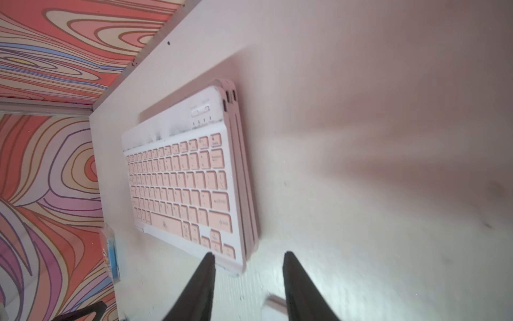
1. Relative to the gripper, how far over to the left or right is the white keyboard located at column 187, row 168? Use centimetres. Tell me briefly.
Something like 6.3 cm to the left.
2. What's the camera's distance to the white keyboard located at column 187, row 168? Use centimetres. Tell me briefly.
Maybe 18.5 cm.
